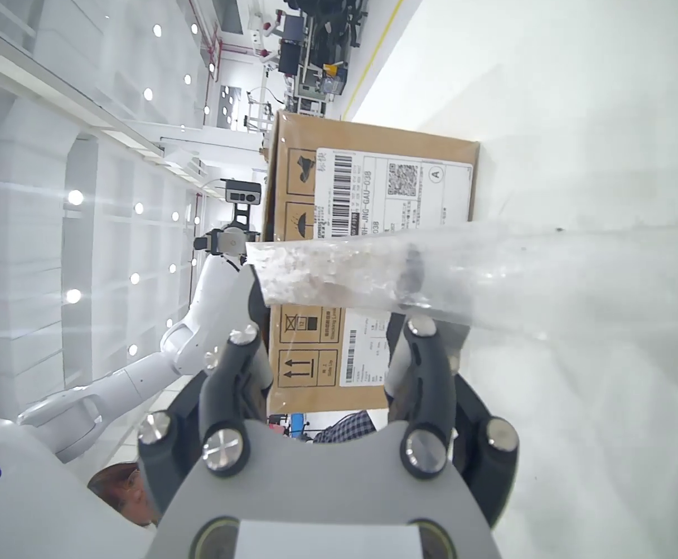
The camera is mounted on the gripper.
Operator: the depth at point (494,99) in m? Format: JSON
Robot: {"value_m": 0.185}
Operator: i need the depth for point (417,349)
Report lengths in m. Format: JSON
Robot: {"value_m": 0.085}
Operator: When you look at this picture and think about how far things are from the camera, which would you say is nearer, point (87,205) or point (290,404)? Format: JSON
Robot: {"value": "point (290,404)"}
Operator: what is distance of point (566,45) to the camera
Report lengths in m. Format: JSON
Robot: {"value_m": 0.127}
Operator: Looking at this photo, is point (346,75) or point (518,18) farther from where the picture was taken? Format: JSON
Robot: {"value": "point (346,75)"}
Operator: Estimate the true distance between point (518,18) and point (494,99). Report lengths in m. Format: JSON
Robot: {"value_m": 0.053}
